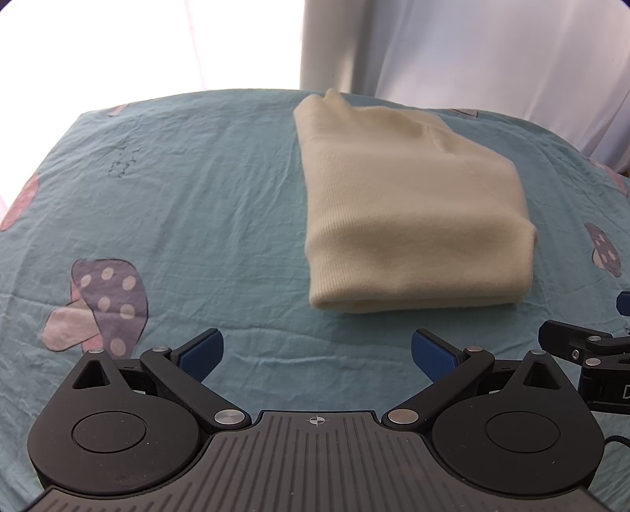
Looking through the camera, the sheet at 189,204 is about 286 mm away.
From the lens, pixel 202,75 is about 423 mm away.
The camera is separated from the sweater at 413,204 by 217 mm.
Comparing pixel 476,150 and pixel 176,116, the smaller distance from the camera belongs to pixel 476,150.
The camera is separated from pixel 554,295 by 232 mm.
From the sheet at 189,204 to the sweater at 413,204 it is 220 mm.
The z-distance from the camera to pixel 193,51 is 376 mm.
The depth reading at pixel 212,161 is 321 mm.
